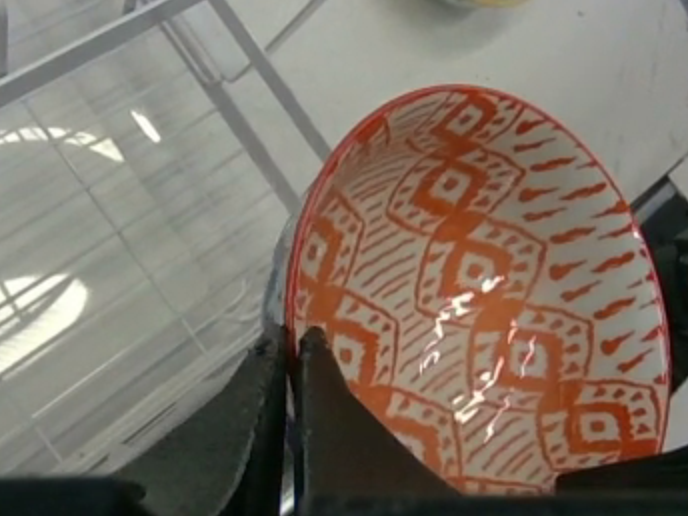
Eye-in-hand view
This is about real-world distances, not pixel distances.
Tell me the distance between point (569, 253) and point (601, 473). -> distance from point (569, 253) to point (601, 473) is roughly 5.8 cm
For point (169, 125) and point (569, 253), how much farther from the camera is the first? -> Point (169, 125) sits deeper in the scene than point (569, 253), by 24.1 cm.
Judging from the image, how far is point (543, 15) from point (169, 125)? -> The Euclidean distance from point (543, 15) to point (169, 125) measures 32.3 cm.
Point (651, 285) and point (607, 5): how much farther off is the second one? -> The front-to-back separation from point (651, 285) back to point (607, 5) is 44.0 cm.
Of point (543, 15) and point (601, 473), which one is farther from the camera? -> For point (601, 473) versus point (543, 15), the deeper object is point (543, 15).
Report the depth value at point (419, 323). -> The camera is separated from point (419, 323) by 20.9 cm.
